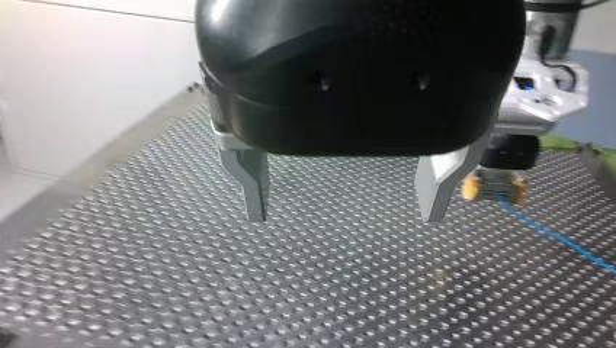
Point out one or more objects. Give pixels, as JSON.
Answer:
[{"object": "cable", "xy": [555, 237]}]

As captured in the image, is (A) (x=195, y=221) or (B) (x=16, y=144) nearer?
(A) (x=195, y=221)

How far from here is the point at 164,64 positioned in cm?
142.6

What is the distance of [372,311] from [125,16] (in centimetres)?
130.5

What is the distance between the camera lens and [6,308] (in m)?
0.398

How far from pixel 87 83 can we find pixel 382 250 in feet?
4.475

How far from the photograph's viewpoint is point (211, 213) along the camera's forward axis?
0.551 metres

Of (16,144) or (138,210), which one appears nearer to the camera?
(138,210)

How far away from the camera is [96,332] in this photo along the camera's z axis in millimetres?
386

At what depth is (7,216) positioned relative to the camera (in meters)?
0.507

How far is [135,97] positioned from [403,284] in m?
1.308

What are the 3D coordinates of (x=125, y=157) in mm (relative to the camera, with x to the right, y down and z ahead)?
(-276, -45, 652)

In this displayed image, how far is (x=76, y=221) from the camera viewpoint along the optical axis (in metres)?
0.514

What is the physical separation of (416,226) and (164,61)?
3.745 feet

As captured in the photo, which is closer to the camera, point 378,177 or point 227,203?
point 227,203

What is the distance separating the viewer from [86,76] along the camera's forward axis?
1489mm

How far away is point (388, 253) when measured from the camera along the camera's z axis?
0.517 m

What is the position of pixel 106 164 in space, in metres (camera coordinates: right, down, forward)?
(-0.292, -0.033, 0.628)
